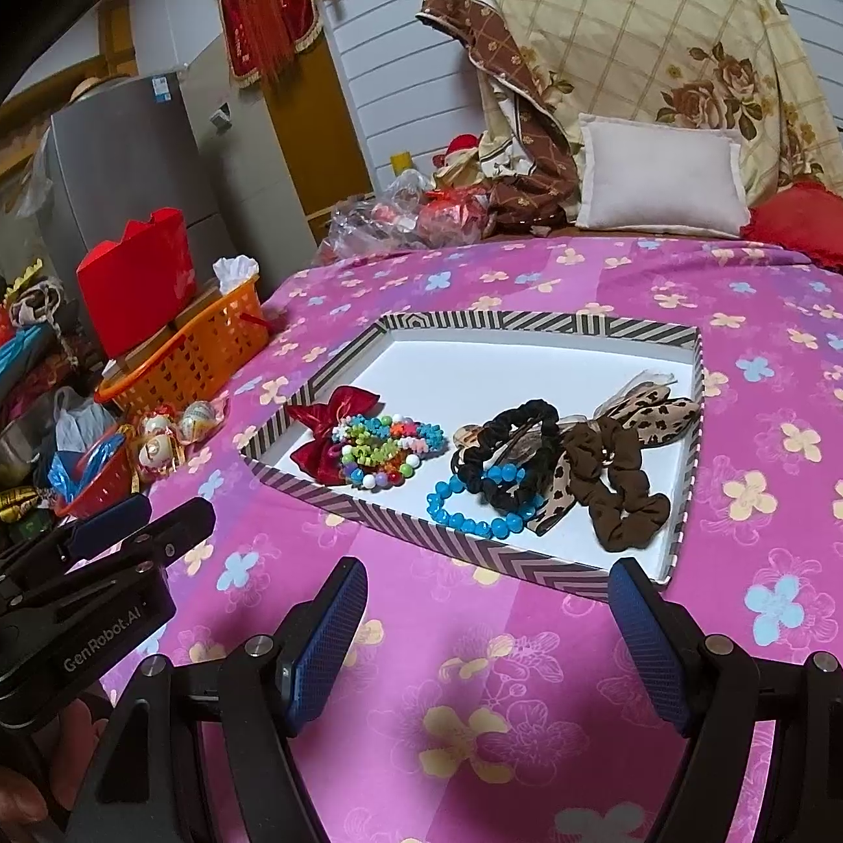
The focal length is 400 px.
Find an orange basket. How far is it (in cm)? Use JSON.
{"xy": [194, 364], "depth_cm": 45.8}
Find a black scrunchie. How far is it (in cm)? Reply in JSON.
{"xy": [469, 466], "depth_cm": 24.2}
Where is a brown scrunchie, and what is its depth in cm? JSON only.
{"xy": [645, 510], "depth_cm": 19.5}
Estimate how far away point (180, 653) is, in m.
0.207
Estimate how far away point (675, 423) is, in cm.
23.3
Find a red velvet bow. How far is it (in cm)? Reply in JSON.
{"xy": [314, 458], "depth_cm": 28.9}
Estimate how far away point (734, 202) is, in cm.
61.4
